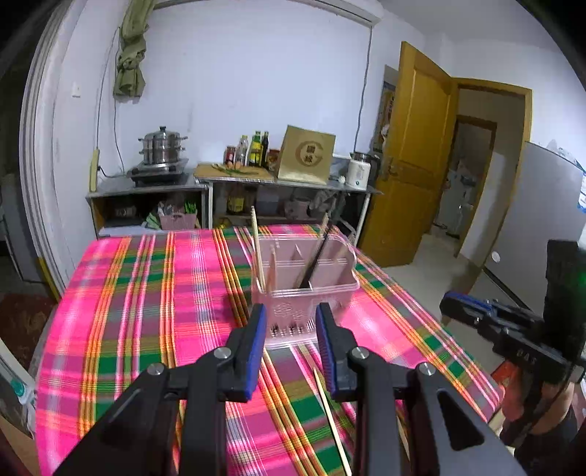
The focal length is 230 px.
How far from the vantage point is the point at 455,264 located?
232.9 centimetres

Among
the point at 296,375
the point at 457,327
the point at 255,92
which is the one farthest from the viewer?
the point at 255,92

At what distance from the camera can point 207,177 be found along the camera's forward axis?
1053 mm

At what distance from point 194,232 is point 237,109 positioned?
3.771 feet

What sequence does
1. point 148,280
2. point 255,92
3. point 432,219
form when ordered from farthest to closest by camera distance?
point 432,219, point 255,92, point 148,280

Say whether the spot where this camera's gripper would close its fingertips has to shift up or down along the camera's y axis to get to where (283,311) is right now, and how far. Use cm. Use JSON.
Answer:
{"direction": "down", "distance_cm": 4.5}

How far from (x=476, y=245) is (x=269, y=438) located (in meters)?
3.259

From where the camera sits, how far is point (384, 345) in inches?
13.67

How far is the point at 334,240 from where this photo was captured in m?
0.368

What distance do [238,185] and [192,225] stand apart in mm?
460

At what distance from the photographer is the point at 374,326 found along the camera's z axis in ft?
1.268

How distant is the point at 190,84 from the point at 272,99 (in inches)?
23.21

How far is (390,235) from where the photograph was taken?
1773 millimetres

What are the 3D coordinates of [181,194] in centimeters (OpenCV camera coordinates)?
(-59.6, -31.3, 111.6)

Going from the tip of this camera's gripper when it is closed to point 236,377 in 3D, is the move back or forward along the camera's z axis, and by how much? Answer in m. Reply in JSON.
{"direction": "back", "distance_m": 0.060}

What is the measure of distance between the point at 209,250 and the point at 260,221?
1126mm

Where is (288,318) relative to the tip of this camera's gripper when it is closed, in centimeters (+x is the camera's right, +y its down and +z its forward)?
(-0.1, 5.7, 17.2)

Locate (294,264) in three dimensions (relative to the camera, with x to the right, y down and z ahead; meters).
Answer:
(0.007, 0.019, 0.315)

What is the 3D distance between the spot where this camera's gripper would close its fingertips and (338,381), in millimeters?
66

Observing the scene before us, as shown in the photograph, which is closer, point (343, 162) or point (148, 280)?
point (148, 280)

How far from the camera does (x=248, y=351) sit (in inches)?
3.20

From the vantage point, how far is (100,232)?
98.7 cm

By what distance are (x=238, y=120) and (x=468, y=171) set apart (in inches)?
154.97

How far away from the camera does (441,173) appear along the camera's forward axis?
165.3 centimetres

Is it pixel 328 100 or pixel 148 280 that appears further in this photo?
pixel 328 100

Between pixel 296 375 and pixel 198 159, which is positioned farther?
pixel 198 159

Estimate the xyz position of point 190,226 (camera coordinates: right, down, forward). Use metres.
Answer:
(-0.549, -0.138, 1.168)
